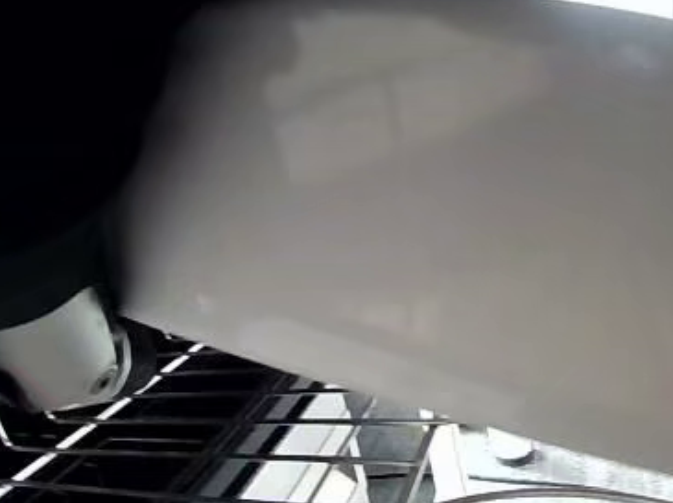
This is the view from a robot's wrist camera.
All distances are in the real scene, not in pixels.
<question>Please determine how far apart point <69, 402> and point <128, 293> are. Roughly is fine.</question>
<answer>About 0.03 m.</answer>
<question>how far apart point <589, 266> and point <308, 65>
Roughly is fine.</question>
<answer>I get 0.04 m.</answer>
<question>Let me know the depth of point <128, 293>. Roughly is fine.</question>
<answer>0.08 m.</answer>
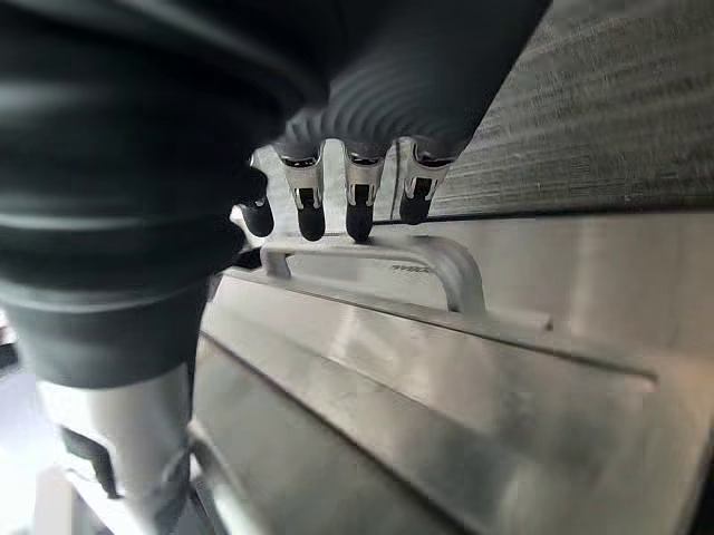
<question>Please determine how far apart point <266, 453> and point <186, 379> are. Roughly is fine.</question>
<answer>About 0.06 m.</answer>
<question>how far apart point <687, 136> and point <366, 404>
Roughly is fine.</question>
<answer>I get 0.24 m.</answer>
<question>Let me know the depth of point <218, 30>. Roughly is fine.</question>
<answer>0.04 m.</answer>
